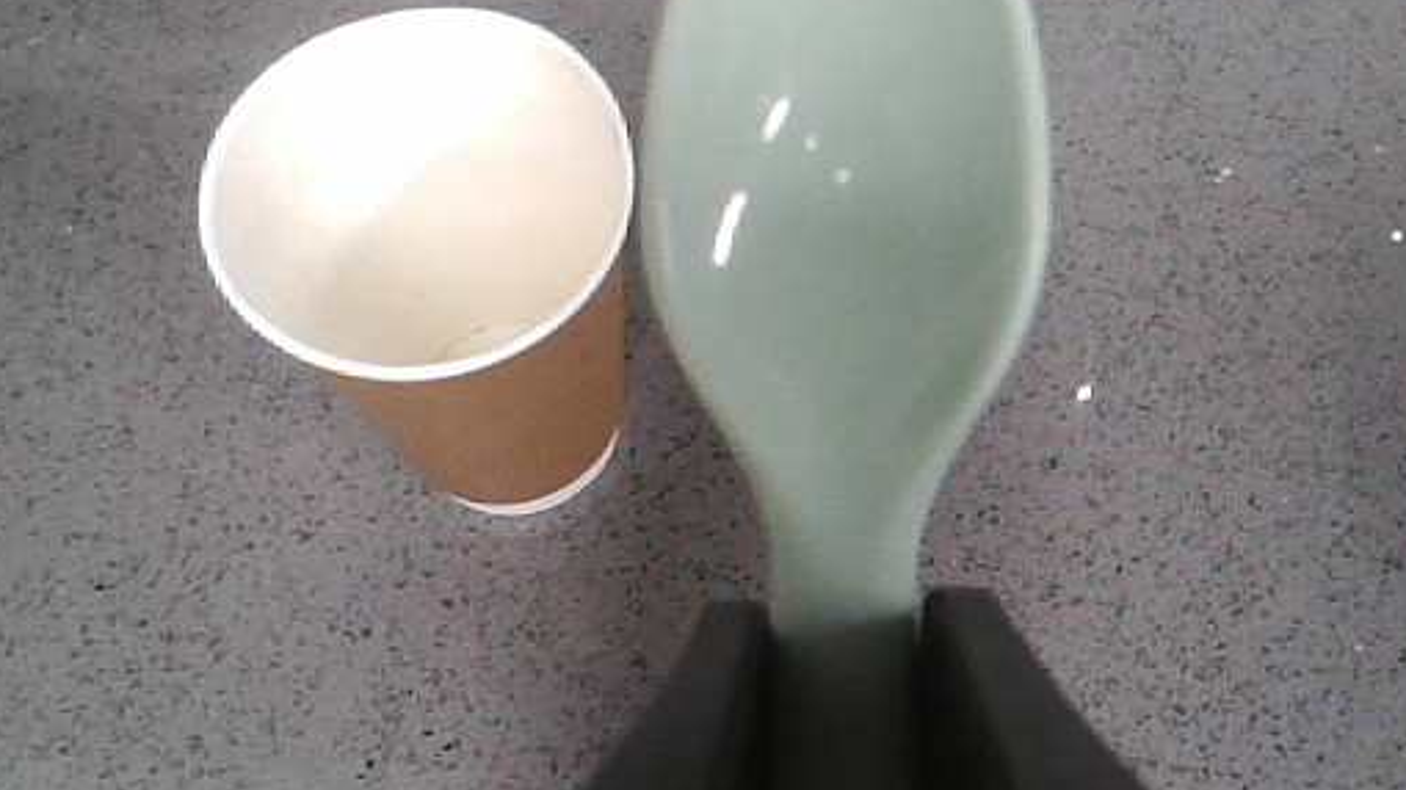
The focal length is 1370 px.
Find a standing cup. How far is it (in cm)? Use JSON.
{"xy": [426, 241], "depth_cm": 34.6}
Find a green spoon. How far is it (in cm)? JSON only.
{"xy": [849, 266], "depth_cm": 14.4}
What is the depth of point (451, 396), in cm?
27.6
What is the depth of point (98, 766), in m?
0.345
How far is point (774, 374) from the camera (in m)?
0.138
